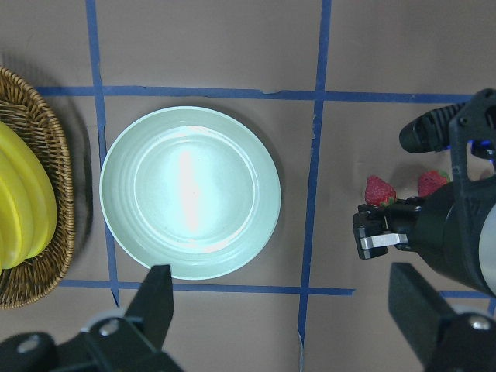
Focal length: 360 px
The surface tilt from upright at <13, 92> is 56 degrees.
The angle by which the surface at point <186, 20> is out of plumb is 90 degrees.
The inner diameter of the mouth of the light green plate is 0.187 meters.
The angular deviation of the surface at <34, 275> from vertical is 54 degrees.
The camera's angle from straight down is 16 degrees.
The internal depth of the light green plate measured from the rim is 0.017 meters.
